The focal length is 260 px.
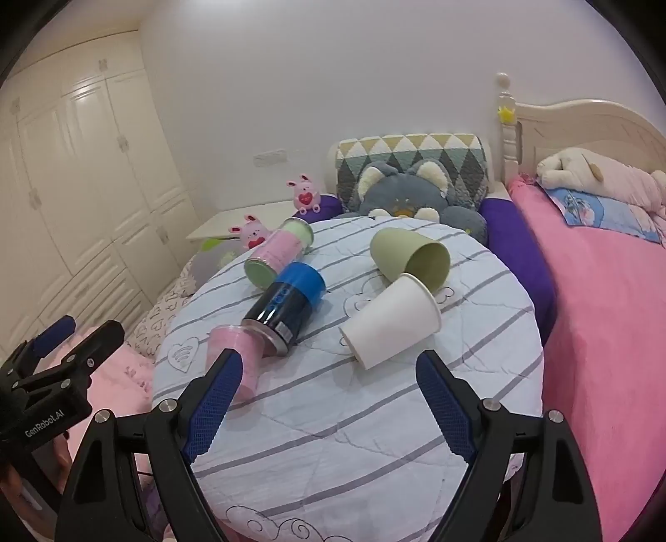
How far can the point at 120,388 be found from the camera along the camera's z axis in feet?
1.82

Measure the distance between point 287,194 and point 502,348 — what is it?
5.045 ft

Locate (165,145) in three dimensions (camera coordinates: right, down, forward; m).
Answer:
(-1.325, -1.146, 1.568)

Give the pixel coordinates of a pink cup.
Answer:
(225, 343)

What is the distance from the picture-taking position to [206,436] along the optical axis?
0.238 feet

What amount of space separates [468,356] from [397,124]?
115.7cm

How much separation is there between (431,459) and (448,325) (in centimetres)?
15.4

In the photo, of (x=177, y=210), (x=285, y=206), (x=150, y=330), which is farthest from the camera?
(x=177, y=210)

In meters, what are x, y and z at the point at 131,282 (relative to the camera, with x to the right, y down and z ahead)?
(-1.452, -0.020, 1.503)

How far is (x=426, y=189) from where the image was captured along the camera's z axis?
85.6 cm

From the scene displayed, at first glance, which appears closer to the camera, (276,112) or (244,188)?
(276,112)

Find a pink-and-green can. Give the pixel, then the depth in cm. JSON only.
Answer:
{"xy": [278, 252], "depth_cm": 39.6}

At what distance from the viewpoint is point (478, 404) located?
0.230 ft

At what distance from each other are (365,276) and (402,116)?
3.347ft

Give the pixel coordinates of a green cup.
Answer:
(410, 258)

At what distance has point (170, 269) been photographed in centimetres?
181.1

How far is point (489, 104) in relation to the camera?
0.75 metres

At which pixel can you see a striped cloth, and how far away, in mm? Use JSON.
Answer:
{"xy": [333, 438], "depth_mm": 205}

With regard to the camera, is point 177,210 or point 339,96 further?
point 177,210

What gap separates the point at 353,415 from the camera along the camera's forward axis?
219 millimetres

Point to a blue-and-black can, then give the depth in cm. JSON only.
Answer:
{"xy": [287, 306], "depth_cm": 29.1}

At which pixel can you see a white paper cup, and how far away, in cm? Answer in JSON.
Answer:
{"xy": [391, 327], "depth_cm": 23.8}

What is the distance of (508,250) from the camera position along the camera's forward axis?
56.4 cm
